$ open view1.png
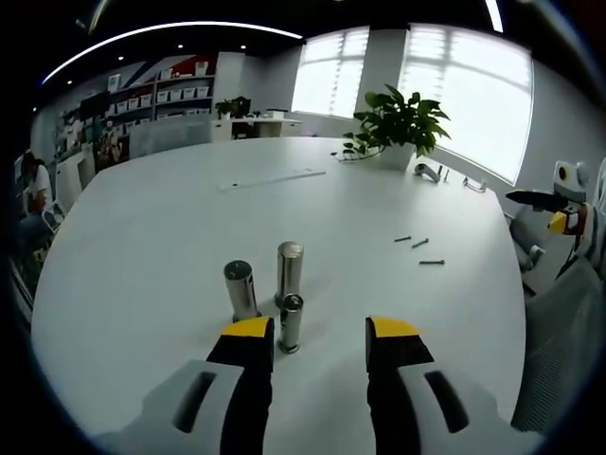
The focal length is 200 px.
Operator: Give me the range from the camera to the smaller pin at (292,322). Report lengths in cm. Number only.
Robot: 11.4
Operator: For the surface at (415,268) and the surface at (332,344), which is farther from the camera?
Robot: surface at (415,268)
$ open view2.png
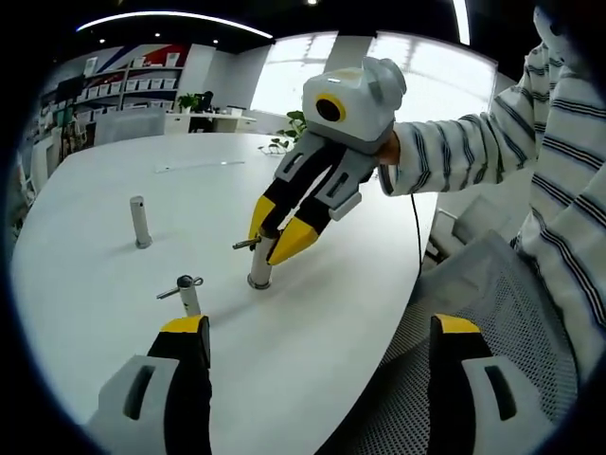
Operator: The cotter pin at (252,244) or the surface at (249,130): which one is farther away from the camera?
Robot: surface at (249,130)
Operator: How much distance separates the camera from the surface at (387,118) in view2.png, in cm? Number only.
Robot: 14.1
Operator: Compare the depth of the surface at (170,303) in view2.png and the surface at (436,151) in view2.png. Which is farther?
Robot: surface at (436,151) in view2.png
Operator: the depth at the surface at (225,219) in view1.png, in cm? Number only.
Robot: 28.4
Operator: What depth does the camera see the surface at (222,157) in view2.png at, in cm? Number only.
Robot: 57.5
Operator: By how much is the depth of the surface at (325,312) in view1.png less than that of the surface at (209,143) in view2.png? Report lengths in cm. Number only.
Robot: 53.2
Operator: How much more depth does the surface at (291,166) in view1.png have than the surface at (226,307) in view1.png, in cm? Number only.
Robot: 39.2
